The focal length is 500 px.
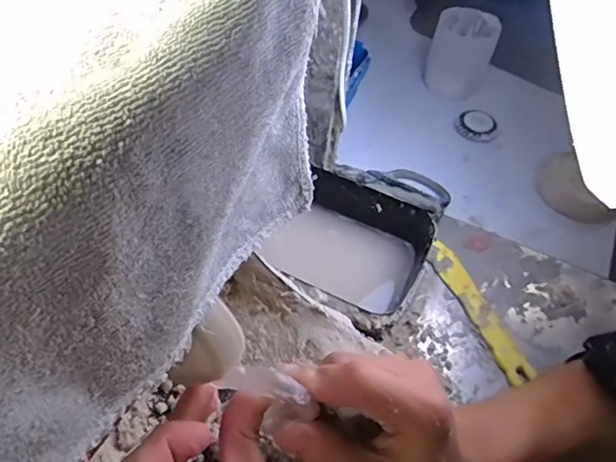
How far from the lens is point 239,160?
0.152m

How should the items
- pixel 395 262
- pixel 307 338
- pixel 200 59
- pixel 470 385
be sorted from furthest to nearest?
1. pixel 395 262
2. pixel 470 385
3. pixel 307 338
4. pixel 200 59

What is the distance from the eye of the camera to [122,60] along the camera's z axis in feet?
0.384

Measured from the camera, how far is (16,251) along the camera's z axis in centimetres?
9.2

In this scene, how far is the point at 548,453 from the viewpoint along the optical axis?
0.310 metres

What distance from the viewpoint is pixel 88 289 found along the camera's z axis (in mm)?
113

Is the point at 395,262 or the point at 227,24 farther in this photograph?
the point at 395,262

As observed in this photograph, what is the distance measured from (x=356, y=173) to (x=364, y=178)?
0.67 inches

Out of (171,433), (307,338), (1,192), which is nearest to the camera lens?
(1,192)

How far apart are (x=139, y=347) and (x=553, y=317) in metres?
0.415

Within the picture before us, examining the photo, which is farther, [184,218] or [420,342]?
[420,342]

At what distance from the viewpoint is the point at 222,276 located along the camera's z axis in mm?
188

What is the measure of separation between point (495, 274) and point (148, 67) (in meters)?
0.437

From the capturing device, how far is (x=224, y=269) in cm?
18.9

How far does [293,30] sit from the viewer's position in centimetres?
15.0

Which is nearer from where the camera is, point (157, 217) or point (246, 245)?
point (157, 217)

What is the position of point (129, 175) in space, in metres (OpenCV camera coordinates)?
(-0.040, -0.012, 0.109)

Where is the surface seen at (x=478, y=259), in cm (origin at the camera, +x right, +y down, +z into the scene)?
(16.6, 2.8, 50.2)

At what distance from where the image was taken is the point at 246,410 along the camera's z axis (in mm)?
223

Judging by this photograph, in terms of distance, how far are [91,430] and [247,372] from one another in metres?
0.093

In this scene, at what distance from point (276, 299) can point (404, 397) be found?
0.133m

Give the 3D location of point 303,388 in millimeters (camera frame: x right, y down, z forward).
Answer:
(-2, 70, 222)

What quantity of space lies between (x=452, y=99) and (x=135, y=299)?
601 mm
